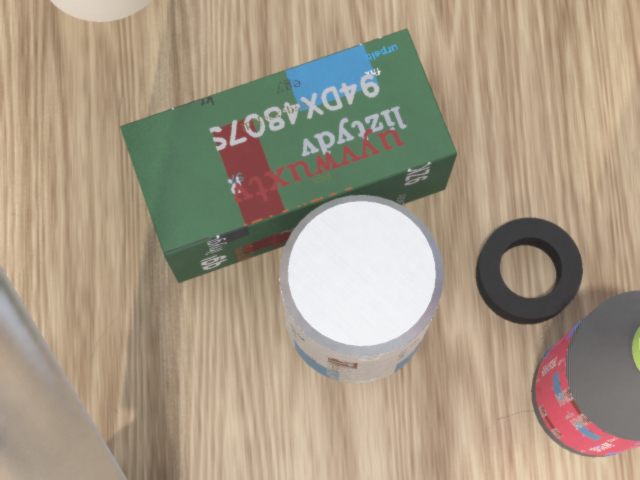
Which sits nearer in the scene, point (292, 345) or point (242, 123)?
point (242, 123)

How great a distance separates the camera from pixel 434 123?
2.222 feet

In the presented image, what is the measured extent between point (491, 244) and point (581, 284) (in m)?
0.056

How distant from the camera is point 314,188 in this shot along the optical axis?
0.670 meters

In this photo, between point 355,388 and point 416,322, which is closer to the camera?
point 416,322

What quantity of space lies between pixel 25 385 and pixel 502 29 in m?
0.516

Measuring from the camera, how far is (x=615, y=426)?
0.592 meters

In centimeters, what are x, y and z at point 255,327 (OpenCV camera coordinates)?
(-3.4, 4.6, 72.6)

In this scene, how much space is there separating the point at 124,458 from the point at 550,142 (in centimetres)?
28.1

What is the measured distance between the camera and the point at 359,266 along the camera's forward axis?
62.0 centimetres

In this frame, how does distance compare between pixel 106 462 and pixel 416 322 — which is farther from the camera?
pixel 416 322

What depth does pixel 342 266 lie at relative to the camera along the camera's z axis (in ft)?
2.036

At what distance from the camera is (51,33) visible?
30.00 inches

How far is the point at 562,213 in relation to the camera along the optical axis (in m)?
0.739

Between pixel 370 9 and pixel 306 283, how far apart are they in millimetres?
210

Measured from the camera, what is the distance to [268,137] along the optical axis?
26.61 inches

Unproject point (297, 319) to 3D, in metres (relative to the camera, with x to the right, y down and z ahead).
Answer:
(-0.010, 0.035, 0.618)
